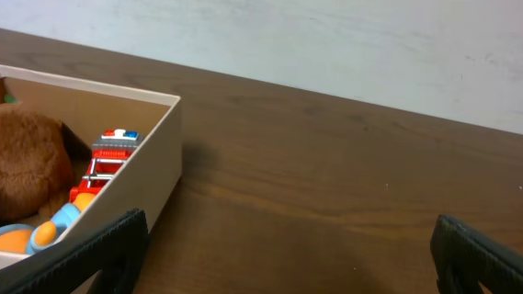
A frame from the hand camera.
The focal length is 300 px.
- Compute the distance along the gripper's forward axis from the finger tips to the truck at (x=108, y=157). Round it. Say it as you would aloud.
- fifteen centimetres
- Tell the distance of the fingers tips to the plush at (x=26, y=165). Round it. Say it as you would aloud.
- twenty-five centimetres
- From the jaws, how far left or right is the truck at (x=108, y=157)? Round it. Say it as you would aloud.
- fifteen centimetres left
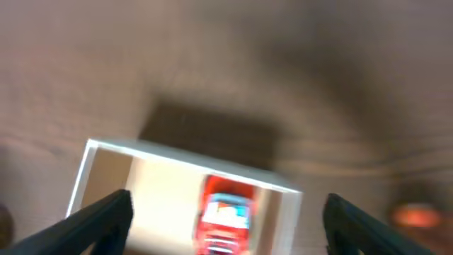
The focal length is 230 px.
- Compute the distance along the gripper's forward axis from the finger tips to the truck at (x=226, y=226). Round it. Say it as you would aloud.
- nine centimetres
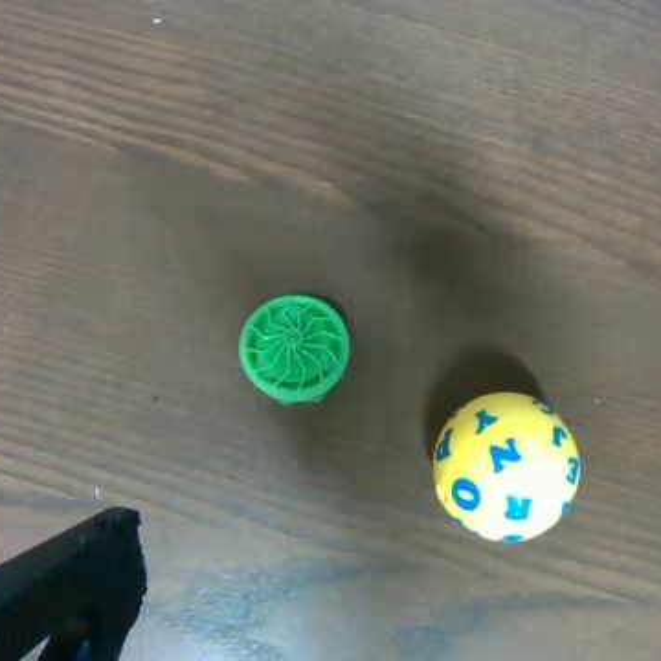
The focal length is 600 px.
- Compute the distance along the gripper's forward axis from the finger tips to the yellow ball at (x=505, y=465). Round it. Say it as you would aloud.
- twelve centimetres
